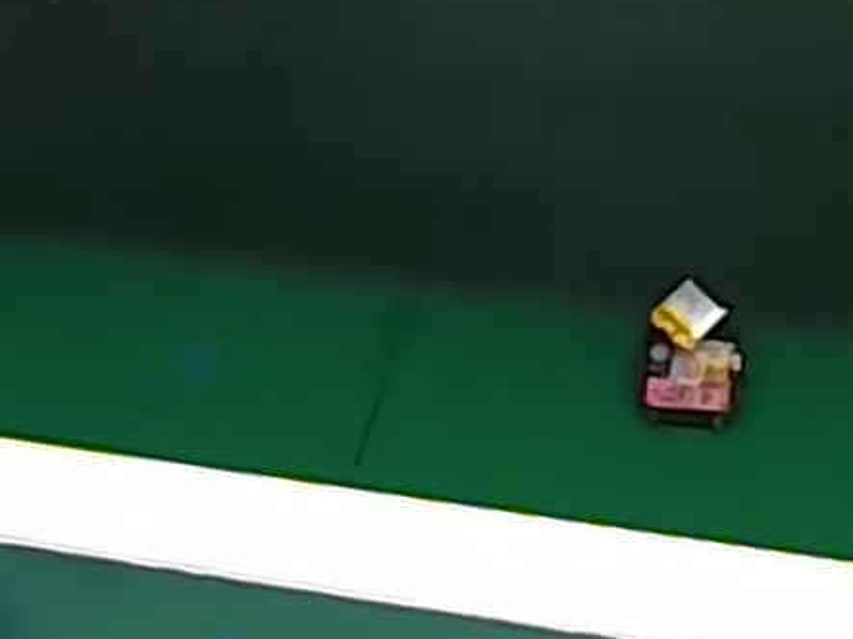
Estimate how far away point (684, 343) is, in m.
0.554
